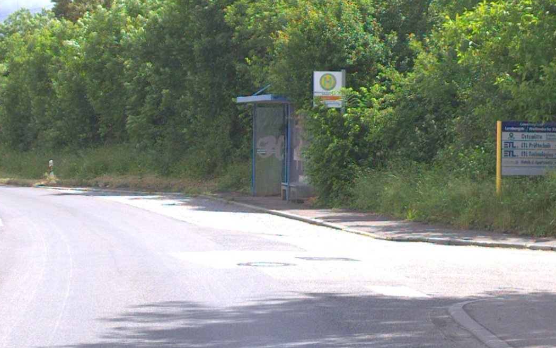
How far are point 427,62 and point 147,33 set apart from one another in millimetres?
28913

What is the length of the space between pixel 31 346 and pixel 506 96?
25276mm

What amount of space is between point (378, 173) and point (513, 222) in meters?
9.91

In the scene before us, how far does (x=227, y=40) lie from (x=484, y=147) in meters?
22.2

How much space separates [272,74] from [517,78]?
56.8 feet

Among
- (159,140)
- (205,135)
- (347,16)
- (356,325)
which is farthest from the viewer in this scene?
(159,140)

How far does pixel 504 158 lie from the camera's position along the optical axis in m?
37.4

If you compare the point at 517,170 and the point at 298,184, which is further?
the point at 298,184

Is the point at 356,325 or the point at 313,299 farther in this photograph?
the point at 313,299

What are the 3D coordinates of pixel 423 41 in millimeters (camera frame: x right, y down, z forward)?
(3789, -3424, 47099)

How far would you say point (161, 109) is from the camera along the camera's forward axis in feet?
235

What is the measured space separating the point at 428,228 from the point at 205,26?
28.1m

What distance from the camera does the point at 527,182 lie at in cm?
3576

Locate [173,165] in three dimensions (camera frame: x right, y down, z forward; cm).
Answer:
(-390, -31, 6800)

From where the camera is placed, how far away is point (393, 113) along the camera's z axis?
43.7 meters

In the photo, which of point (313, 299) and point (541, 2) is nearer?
point (313, 299)

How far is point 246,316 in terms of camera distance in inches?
636

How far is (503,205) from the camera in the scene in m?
35.8

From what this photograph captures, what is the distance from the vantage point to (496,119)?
4141 centimetres

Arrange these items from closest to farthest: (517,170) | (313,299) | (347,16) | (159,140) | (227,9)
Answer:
(313,299)
(517,170)
(347,16)
(227,9)
(159,140)

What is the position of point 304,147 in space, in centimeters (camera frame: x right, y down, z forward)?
(69, -68, 4759)

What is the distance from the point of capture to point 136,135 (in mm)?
77413

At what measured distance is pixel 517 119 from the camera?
36.9 metres
